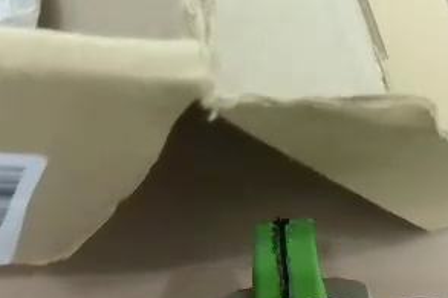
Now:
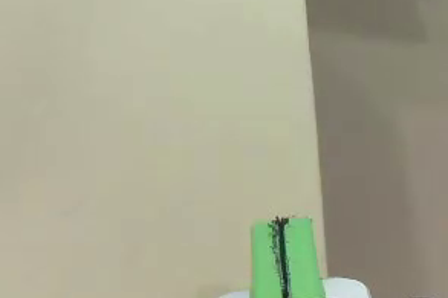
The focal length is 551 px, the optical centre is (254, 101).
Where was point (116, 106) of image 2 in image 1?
out of view
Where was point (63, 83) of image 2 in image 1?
out of view
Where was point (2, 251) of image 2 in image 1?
out of view
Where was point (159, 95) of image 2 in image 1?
out of view
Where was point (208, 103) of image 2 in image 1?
out of view
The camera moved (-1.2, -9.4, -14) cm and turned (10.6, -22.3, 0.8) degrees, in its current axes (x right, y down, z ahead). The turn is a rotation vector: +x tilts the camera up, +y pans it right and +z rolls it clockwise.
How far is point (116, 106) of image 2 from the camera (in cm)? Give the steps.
Match in image 1: out of view, so can't triangulate
Depth by eye ≈ 25.2 cm
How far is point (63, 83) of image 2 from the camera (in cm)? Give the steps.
Match in image 1: out of view, so can't triangulate
Depth by eye ≈ 25.3 cm
